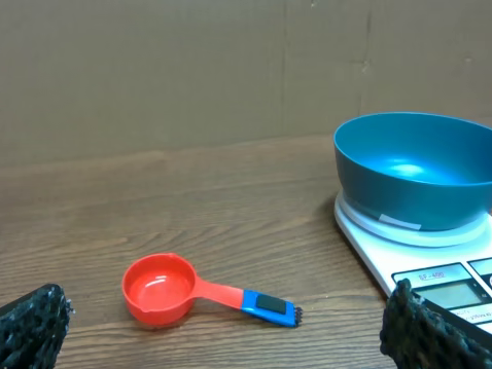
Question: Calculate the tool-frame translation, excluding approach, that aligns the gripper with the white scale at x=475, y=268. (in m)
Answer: Right by 0.214m, down by 0.120m

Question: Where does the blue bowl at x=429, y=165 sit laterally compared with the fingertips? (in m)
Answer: Right by 0.234m

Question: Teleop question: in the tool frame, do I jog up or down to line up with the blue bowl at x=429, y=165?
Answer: Down

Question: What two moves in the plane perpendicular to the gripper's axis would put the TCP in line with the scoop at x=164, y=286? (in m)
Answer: Left by 0.061m, down by 0.148m

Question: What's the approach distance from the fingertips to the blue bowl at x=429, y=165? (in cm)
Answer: 28.9cm

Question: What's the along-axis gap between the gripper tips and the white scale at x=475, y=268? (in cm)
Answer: 15.8cm

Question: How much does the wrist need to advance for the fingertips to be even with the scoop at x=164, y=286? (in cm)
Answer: 16.7cm

